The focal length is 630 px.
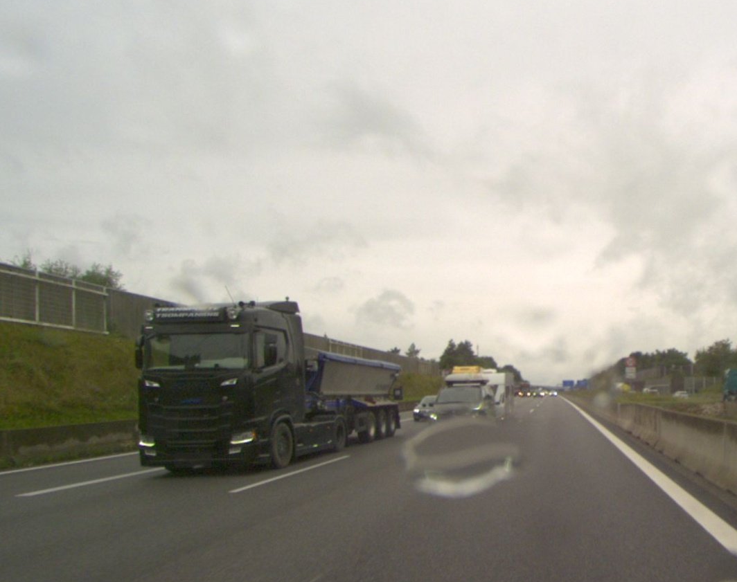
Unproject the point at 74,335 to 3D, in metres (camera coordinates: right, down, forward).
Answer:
(-12.11, 2.37, 33.15)

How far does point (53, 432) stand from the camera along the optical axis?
67.3 ft

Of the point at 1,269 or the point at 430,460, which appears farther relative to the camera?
the point at 1,269

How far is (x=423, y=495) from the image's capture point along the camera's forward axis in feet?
32.8

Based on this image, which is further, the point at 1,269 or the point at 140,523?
the point at 1,269

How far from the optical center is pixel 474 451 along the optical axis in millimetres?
16870

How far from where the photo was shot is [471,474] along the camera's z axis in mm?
12225

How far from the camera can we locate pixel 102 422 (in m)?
26.2

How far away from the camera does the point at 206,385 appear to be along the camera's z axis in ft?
46.1

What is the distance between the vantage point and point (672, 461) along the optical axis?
11589mm

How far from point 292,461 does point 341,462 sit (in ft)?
5.23

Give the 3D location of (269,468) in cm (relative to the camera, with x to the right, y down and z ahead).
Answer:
(-192, 383, 1421)

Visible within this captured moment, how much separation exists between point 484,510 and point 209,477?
8184 millimetres

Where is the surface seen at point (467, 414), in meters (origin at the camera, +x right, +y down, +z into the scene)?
(3.35, 4.01, 20.51)

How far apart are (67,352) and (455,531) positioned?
26.5 m

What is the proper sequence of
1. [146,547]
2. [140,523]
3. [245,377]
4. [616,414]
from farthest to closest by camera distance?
[616,414], [245,377], [140,523], [146,547]

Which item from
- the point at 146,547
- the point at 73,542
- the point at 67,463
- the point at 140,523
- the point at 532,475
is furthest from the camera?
the point at 67,463

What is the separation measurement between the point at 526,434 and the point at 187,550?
16322 millimetres

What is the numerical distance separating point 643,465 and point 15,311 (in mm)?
28211

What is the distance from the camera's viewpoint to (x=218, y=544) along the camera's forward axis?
784 centimetres

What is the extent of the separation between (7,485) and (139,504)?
545cm

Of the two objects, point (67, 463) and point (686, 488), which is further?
point (67, 463)

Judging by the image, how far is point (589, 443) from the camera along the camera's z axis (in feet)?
55.6
